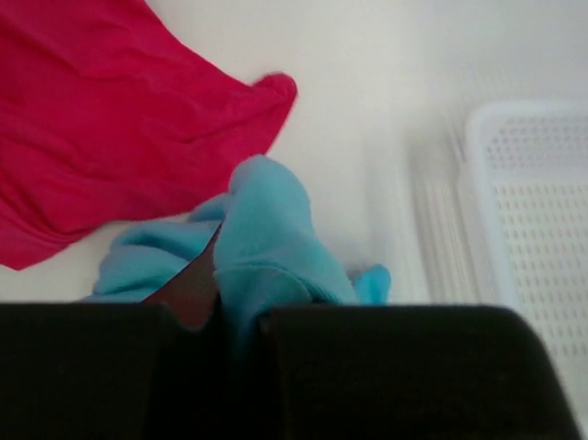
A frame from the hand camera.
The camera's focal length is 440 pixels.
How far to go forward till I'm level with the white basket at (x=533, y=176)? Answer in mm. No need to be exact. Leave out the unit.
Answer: 221
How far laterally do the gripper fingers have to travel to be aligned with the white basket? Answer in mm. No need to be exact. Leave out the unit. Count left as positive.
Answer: -309
